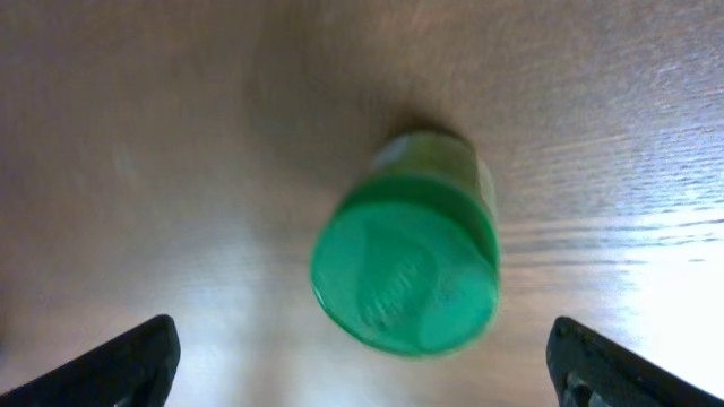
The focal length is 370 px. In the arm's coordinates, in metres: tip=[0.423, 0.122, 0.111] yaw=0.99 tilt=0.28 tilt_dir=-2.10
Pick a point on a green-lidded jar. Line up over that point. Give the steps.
Green-lidded jar: pixel (405, 258)
Spot straight below the gripper: (385, 268)
Offset right in the picture ≈ 0.007 m
Offset up in the picture ≈ 0.004 m
Picture right, in the arm's axes = (cos(yaw), sin(yaw)) = (cos(0.99), sin(0.99)) = (0.549, 0.836)
Picture up, in the arm's axes = (-sin(yaw), cos(yaw)) = (-0.836, 0.549)
Move = offset right · picture right + offset up · picture up = 0.007 · (0.549, 0.836) + 0.004 · (-0.836, 0.549) = (0.000, 0.008) m
Goal = tip + move = (0.423, 0.122) + (0.000, 0.008) = (0.423, 0.130) m
Length of the move = √(0.000² + 0.008²) = 0.008 m
Lined up before the move (within 0.02 m)? 0.008 < 0.02, so yes
